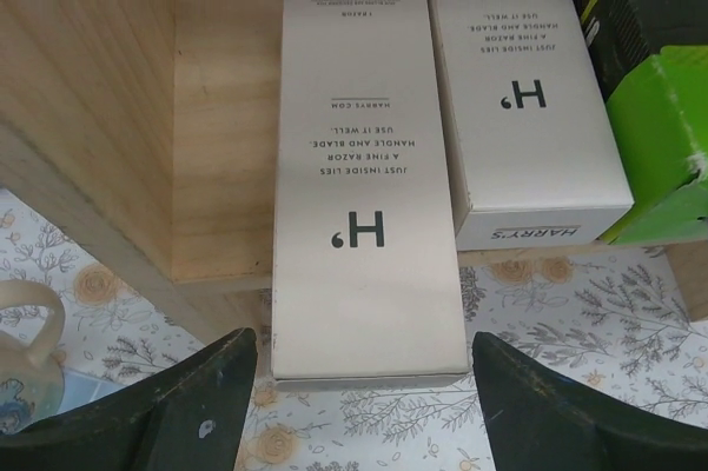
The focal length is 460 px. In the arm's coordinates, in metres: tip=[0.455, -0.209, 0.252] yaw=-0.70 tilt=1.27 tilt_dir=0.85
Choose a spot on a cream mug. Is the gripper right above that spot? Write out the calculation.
Cream mug: pixel (30, 373)
Going straight down, the gripper lands at: (363, 342)
Gap right in the image: about -0.217 m
Gap up in the image: about 0.024 m, after correcting for the viewing angle (in raw pixels, the point is below the landing spot)
Image right, in the arm's axes = (cos(yaw), sin(yaw)) = (cos(-0.70), sin(-0.70)) = (0.765, -0.644)
Image up, in the arm's axes = (-sin(yaw), cos(yaw)) = (0.644, 0.765)
Move = gap right * image right + gap up * image up = -0.217 * (0.765, -0.644) + 0.024 * (0.644, 0.765) = (-0.151, 0.158) m
New position = tip + move = (0.455, -0.209) + (-0.151, 0.158) = (0.304, -0.051) m
Distance to move = sqrt((-0.151)^2 + 0.158^2) = 0.219 m
Lined up (within 0.02 m)? 0.219 >= 0.02, so no
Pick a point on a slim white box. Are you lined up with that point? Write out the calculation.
Slim white box: pixel (537, 177)
Going straight down, the gripper lands at: (363, 342)
Gap right in the image: about 0.055 m
Gap up in the image: about 0.051 m
Image right, in the arm's axes = (cos(yaw), sin(yaw)) = (cos(-0.70), sin(-0.70)) = (0.765, -0.644)
Image up, in the arm's axes = (-sin(yaw), cos(yaw)) = (0.644, 0.765)
Move = gap right * image right + gap up * image up = 0.055 * (0.765, -0.644) + 0.051 * (0.644, 0.765) = (0.075, 0.004) m
New position = tip + move = (0.455, -0.209) + (0.075, 0.004) = (0.530, -0.205) m
Distance to move = sqrt(0.075^2 + 0.004^2) = 0.075 m
Lined up (within 0.02 m)? 0.075 >= 0.02, so no
